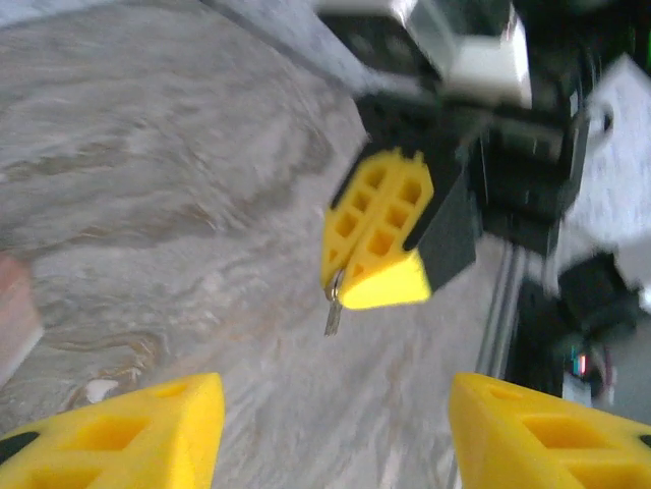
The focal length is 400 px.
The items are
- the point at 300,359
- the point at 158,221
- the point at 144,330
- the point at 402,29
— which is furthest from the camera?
the point at 158,221

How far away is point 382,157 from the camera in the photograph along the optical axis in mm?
171

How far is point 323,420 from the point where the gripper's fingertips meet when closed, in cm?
28.7

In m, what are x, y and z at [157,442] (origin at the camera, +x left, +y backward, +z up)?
(0.028, -0.063, -0.031)

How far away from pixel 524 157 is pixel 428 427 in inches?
12.23

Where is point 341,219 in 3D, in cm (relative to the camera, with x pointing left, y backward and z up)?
(-0.5, -17.5, 1.1)

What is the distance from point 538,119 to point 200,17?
706mm

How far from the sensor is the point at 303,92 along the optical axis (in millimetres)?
661

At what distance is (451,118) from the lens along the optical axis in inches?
6.42

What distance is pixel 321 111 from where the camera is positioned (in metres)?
0.644

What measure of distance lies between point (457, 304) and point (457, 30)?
0.417 meters

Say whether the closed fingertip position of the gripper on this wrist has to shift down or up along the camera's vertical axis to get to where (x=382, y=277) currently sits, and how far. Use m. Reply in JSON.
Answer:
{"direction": "up", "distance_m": 0.022}

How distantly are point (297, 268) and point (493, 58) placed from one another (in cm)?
33.1

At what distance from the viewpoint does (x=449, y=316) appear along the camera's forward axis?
0.482 metres

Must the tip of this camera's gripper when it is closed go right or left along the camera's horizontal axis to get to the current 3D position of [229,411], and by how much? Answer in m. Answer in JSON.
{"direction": "left", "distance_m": 0.085}

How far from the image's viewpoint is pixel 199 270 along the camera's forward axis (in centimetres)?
39.7

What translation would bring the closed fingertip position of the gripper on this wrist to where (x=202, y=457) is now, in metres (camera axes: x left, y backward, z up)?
(0.028, 0.011, -0.009)

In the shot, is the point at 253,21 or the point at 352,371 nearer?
the point at 352,371

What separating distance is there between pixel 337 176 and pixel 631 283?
35.9 centimetres

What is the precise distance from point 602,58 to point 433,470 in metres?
0.344

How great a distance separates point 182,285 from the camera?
0.380 metres

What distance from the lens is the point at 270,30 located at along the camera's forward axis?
30.16 inches

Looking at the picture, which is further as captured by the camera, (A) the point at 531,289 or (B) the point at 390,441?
(A) the point at 531,289

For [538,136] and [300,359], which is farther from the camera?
[300,359]

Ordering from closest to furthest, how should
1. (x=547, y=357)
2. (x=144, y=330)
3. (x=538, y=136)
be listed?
(x=538, y=136)
(x=144, y=330)
(x=547, y=357)

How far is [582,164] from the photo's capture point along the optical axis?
0.155 metres

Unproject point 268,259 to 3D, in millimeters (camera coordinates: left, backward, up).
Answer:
(68, -435, -15)
